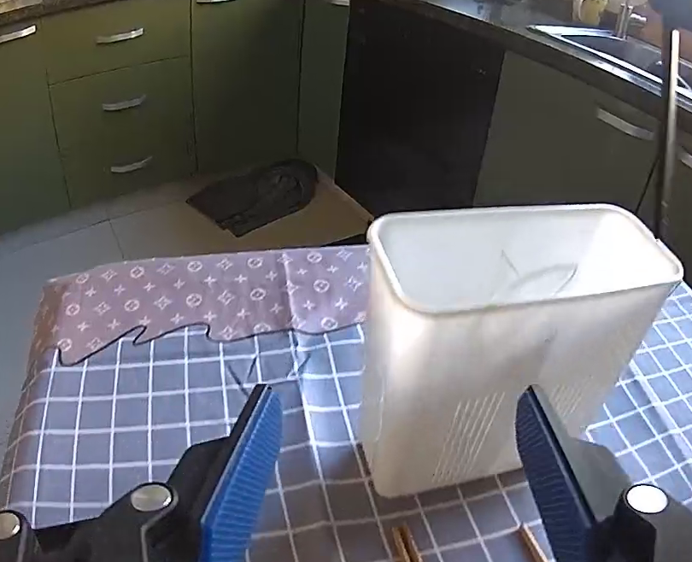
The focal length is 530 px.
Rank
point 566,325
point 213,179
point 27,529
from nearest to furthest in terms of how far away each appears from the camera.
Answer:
point 27,529
point 566,325
point 213,179

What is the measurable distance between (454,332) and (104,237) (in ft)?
5.523

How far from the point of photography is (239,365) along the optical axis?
36.3cm

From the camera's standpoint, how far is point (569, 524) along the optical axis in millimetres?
75

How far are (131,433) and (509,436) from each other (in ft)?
0.758

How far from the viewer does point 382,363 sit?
22.4cm

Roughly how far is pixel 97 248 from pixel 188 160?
440 mm

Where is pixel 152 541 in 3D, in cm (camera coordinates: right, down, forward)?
(-3.1, 4.1, 7.1)

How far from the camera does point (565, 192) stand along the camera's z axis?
3.250 ft

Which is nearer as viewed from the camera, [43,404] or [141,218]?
[43,404]

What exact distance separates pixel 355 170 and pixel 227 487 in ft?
5.369

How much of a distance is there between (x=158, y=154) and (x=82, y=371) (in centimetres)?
148.2

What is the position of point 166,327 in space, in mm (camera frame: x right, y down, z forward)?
(-138, 36, 385)

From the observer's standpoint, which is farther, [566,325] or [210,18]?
[210,18]

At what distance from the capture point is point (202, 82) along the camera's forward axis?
5.217ft

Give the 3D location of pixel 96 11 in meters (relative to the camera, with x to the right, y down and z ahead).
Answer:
(-0.738, -0.762, 1.252)

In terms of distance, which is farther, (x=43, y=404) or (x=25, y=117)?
(x=25, y=117)

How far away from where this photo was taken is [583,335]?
21.4 cm

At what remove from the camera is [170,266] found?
17.35 inches

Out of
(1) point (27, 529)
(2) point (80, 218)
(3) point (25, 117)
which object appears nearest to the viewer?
(1) point (27, 529)

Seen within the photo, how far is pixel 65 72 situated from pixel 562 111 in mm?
1347

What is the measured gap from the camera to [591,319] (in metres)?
0.208

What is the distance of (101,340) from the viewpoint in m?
0.369
